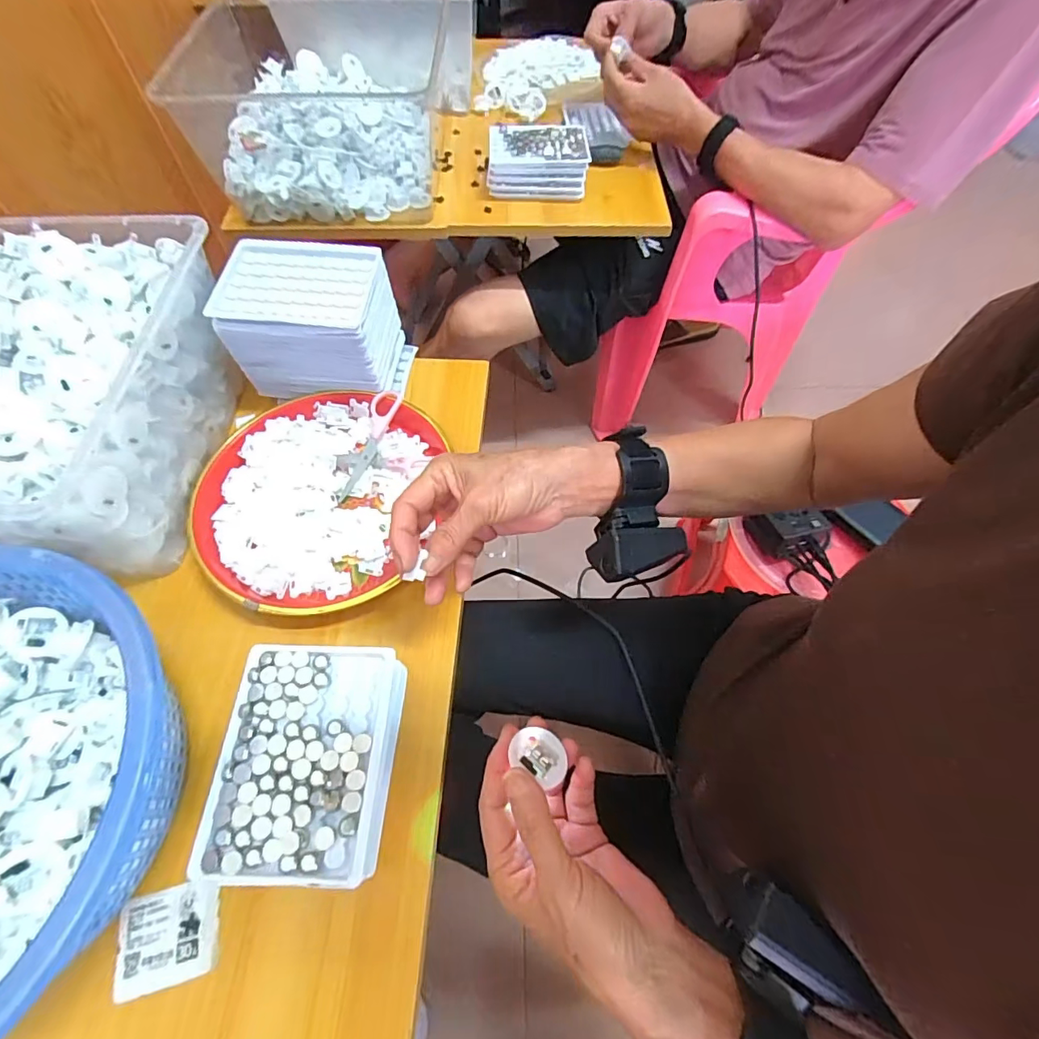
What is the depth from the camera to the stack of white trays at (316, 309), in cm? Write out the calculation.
Opposite edges: (203, 313), (399, 313)
Actual size parallel to the image plane: about 18.5 cm
Apparent size = 399 - 203 = 196 px
Focal length: about 500 px
Depth = focal length * actual size / apparent size = 500 * 18.5 / 196 = 47.2 cm
